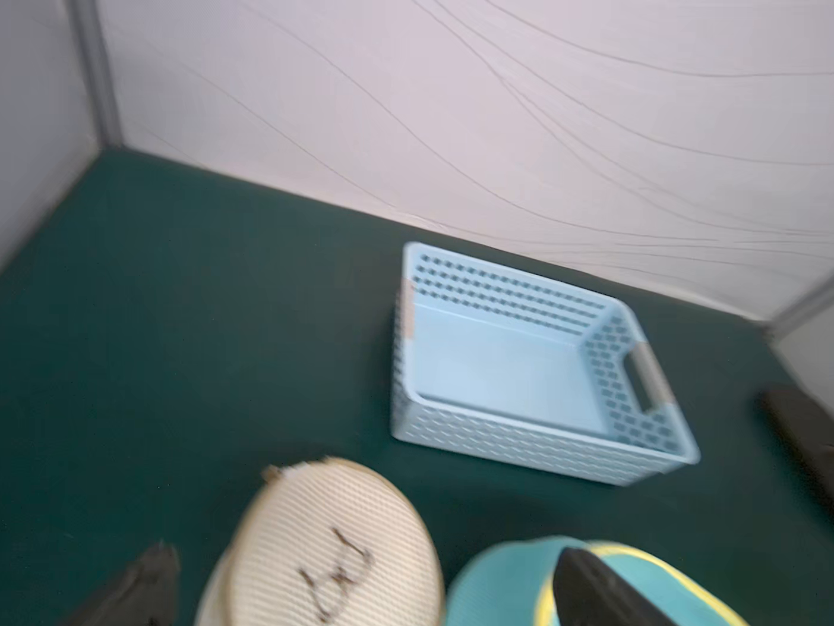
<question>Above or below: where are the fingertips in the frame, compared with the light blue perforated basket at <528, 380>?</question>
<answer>Below.</answer>
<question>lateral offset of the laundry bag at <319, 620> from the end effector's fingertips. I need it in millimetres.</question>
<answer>Left: 28mm.</answer>
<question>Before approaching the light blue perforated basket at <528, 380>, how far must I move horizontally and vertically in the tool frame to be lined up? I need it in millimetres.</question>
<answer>Right: 202mm and down: 170mm.</answer>
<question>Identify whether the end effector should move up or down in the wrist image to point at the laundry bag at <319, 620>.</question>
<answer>Down.</answer>
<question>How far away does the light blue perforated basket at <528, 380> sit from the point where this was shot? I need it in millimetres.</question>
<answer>493mm.</answer>
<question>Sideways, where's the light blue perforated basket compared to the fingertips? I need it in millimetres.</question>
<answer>Right: 202mm.</answer>
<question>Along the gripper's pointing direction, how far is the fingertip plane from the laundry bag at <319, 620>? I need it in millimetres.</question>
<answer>84mm.</answer>
